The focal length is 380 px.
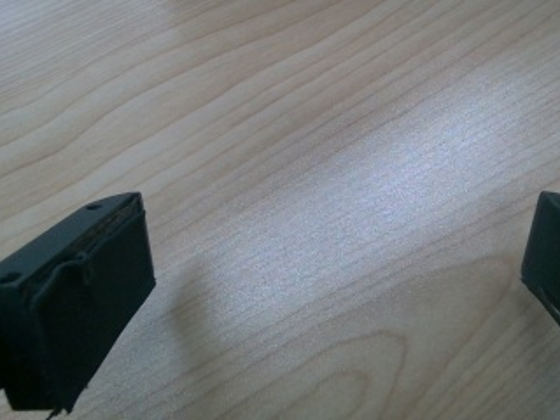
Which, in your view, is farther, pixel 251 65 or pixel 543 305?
pixel 251 65

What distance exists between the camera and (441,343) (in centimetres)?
9.4

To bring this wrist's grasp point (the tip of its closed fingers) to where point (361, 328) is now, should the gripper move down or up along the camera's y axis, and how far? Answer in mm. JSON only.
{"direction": "down", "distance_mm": 29}

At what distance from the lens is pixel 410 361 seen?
0.306ft

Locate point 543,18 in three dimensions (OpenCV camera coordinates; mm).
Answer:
(99, -72, 133)

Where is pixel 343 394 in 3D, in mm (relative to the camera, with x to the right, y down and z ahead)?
(16, 46, 92)

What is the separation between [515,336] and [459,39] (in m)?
0.105

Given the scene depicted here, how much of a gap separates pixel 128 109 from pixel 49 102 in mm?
31

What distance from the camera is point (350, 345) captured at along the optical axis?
0.318ft

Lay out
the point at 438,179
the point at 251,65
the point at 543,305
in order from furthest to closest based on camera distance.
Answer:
the point at 251,65
the point at 438,179
the point at 543,305

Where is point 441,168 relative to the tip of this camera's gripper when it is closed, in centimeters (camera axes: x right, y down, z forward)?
(3.0, -1.5, 0.4)

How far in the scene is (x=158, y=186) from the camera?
125mm

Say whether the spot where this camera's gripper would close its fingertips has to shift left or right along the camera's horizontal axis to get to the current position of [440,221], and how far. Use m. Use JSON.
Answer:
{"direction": "right", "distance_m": 0.027}

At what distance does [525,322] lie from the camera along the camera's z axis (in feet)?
0.304

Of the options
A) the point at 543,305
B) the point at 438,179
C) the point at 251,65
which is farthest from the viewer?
the point at 251,65

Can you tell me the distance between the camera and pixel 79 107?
0.468 ft

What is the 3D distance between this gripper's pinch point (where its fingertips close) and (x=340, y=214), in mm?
3

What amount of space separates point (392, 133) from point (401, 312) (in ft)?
0.187

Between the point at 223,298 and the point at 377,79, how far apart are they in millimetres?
90

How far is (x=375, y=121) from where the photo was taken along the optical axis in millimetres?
124

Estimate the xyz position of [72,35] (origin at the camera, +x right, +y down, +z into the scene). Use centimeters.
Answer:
(-8.3, -7.0, 16.0)

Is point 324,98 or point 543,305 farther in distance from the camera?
point 324,98

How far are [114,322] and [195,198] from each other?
5.6 centimetres

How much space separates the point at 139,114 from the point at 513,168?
0.126 m

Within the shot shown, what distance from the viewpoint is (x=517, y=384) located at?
8.7 cm

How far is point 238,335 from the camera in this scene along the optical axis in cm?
10.2

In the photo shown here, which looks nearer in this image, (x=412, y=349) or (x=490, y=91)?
(x=412, y=349)
